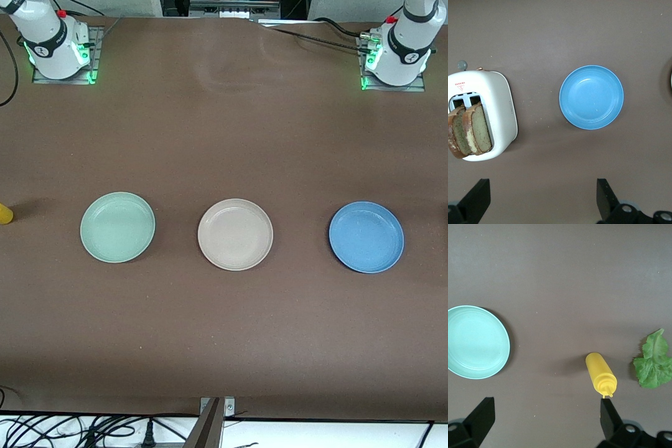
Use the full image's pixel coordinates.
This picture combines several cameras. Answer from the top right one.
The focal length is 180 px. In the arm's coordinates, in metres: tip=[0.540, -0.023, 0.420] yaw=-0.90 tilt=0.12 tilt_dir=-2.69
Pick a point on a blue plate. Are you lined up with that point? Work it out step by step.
Blue plate: pixel (591, 97)
Going straight down, the gripper lands at: (555, 106)
Offset right in the image ≈ 0.114 m
Offset up in the image ≈ 0.028 m
Image right, in the arm's axes = (cos(yaw), sin(yaw)) = (cos(-0.90), sin(-0.90)) = (0.622, -0.783)
Image up, in the arm's axes = (-sin(yaw), cos(yaw)) = (0.783, 0.622)
Move = offset right * image right + offset up * image up = 0.114 * (0.622, -0.783) + 0.028 * (0.783, 0.622) = (0.093, -0.072) m
New position = tip + move = (0.540, -0.023) + (0.093, -0.072) = (0.633, -0.095) m
Length of the move = sqrt(0.093^2 + (-0.072)^2) = 0.118 m
Lined up (within 0.02 m)? 0.118 >= 0.02, so no
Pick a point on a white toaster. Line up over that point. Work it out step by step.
White toaster: pixel (500, 112)
Going straight down, the gripper lands at: (555, 106)
Offset right in the image ≈ -0.134 m
Offset up in the image ≈ 0.010 m, ignoring height (the point only appears below the landing spot because of the viewpoint)
Image right, in the arm's axes = (cos(yaw), sin(yaw)) = (cos(-0.90), sin(-0.90)) = (0.622, -0.783)
Image up, in the arm's axes = (-sin(yaw), cos(yaw)) = (0.783, 0.622)
Move = offset right * image right + offset up * image up = -0.134 * (0.622, -0.783) + 0.010 * (0.783, 0.622) = (-0.076, 0.111) m
New position = tip + move = (0.540, -0.023) + (-0.076, 0.111) = (0.464, 0.088) m
Length of the move = sqrt((-0.076)^2 + 0.111^2) = 0.135 m
Lined up already (within 0.02 m)? 0.135 >= 0.02, so no
